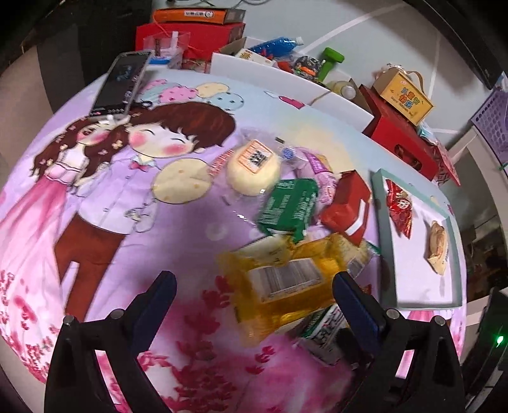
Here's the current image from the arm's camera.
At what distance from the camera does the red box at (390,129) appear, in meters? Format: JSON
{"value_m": 0.399}
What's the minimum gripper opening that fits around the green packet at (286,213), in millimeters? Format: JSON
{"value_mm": 45}
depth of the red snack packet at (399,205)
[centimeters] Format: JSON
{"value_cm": 23.3}
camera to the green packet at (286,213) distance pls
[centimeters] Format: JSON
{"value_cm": 17.9}
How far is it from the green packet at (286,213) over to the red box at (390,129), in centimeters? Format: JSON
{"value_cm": 47.6}
